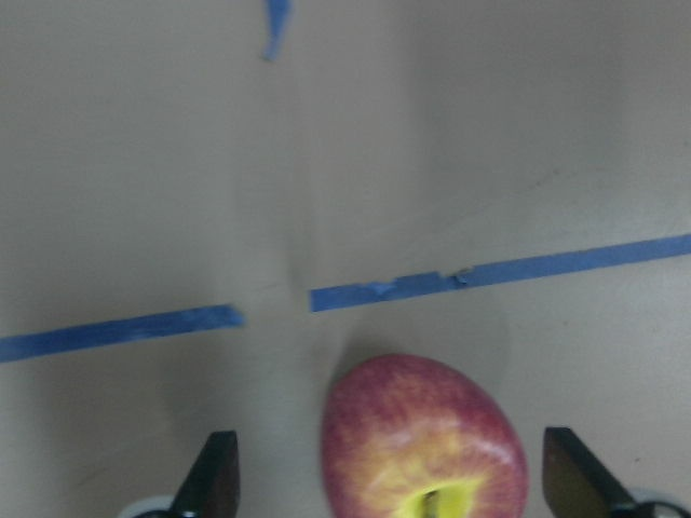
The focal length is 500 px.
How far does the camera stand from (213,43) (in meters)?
0.194

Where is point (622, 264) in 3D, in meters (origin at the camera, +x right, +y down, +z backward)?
(0.131, 0.002, -0.239)

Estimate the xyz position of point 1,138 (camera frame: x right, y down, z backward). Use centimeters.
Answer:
(-13.0, -4.6, -18.7)

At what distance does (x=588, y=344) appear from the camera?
242 mm

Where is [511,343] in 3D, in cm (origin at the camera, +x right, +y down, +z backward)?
(7.6, 3.9, -23.5)

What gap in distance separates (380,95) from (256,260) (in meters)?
0.086

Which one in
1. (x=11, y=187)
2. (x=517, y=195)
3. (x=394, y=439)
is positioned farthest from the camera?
(x=517, y=195)

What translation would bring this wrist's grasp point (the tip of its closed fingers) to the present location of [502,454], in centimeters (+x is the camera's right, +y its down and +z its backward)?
(4.1, 1.0, -1.4)

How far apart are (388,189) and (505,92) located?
0.066 m

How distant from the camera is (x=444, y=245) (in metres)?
0.222

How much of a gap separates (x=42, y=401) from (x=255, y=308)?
0.094m

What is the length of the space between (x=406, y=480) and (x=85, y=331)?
0.138m

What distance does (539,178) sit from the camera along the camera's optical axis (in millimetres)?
225

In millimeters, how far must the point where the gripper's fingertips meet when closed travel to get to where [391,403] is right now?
19

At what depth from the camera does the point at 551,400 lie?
24.4 cm

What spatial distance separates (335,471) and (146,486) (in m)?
0.095

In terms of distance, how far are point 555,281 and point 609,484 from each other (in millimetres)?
134

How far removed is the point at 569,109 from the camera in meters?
0.222

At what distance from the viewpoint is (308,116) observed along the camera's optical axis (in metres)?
0.204

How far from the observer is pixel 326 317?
0.219 meters

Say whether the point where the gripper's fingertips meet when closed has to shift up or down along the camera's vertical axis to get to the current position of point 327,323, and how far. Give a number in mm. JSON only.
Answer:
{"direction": "up", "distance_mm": 30}

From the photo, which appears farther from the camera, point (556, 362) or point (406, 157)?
point (556, 362)

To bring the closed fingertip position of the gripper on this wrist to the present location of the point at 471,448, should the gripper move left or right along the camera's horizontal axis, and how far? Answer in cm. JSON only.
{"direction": "right", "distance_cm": 2.9}

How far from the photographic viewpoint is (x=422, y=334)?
0.227m

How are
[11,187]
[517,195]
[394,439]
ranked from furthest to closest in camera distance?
[517,195] > [11,187] > [394,439]

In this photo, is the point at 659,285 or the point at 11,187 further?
the point at 659,285
